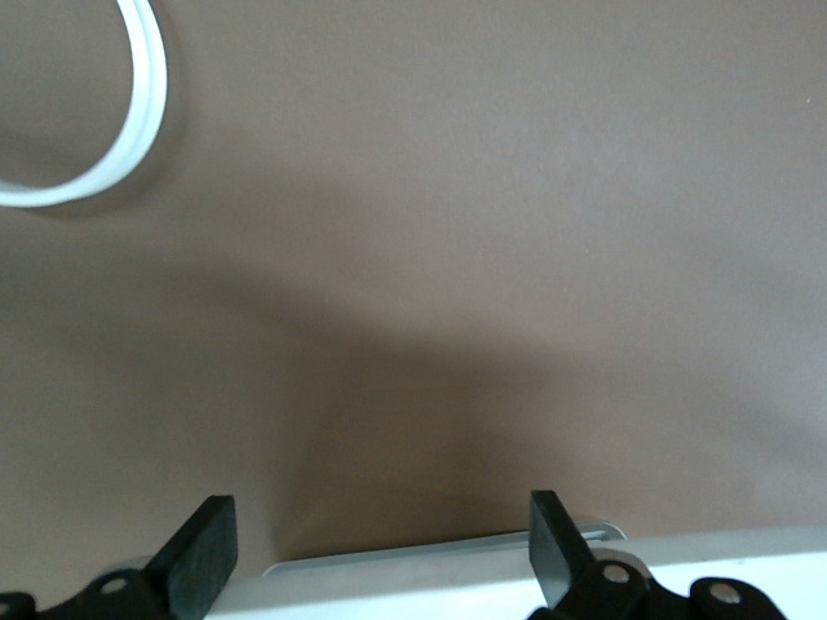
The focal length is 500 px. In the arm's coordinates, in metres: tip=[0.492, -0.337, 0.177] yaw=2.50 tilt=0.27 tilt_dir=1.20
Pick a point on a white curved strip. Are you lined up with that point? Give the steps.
White curved strip: at (145, 115)
Where the gripper would land: (380, 316)
Offset right in the image: about -0.122 m
Offset up in the image: about 0.128 m
Image right, in the arm's axes = (cos(yaw), sin(yaw)) = (cos(2.50), sin(2.50)) = (-0.801, 0.598)
Image up, in the arm's axes = (-sin(yaw), cos(yaw)) = (-0.598, -0.801)
Move = offset right * image right + offset up * image up = -0.122 * (-0.801, 0.598) + 0.128 * (-0.598, -0.801) = (0.021, -0.175) m
New position = tip + move = (0.492, -0.337) + (0.021, -0.175) = (0.513, -0.512) m
Distance to move = sqrt(0.021^2 + (-0.175)^2) = 0.176 m
Lined up (within 0.02 m)? 0.176 >= 0.02, so no
